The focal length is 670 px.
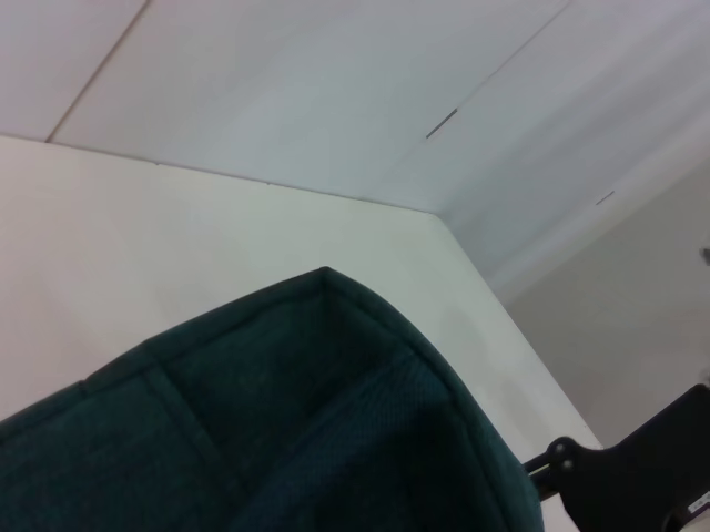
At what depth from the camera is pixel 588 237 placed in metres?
1.638

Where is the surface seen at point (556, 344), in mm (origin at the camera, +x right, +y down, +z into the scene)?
(544, 196, 1776)

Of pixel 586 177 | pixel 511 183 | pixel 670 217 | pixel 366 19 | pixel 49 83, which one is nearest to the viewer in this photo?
pixel 49 83

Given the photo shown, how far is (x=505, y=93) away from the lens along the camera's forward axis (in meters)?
0.733

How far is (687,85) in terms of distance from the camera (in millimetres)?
1028

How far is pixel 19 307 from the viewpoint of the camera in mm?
355

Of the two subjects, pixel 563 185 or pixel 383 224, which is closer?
pixel 383 224

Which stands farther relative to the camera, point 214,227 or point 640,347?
point 640,347

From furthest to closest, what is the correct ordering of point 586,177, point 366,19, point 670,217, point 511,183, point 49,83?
point 670,217 > point 586,177 > point 511,183 > point 366,19 > point 49,83

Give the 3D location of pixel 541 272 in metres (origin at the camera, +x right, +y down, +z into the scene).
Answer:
(0.489, 0.007, 1.714)

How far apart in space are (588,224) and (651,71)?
640 mm

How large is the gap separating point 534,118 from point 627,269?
99.0 centimetres

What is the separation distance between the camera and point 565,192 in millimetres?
1188

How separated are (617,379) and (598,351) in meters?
0.083

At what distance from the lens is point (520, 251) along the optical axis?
140.2 cm

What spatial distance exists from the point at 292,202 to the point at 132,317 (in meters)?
0.276

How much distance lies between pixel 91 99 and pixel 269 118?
15.2 cm

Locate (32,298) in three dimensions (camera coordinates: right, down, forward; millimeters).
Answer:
(-168, 16, 364)

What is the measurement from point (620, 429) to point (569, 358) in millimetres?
217

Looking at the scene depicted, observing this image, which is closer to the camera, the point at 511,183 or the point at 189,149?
the point at 189,149

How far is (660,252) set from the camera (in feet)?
5.431

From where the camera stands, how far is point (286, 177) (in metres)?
0.649

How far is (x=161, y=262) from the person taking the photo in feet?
1.510
